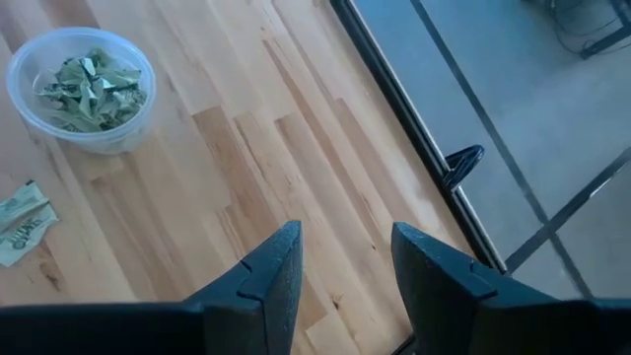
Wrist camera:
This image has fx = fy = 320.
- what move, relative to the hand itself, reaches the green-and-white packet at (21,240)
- The move that takes the tool tip to the green-and-white packet at (21,240), in its own frame, is 29.1 cm left, 10.2 cm down and 15.9 cm forward.
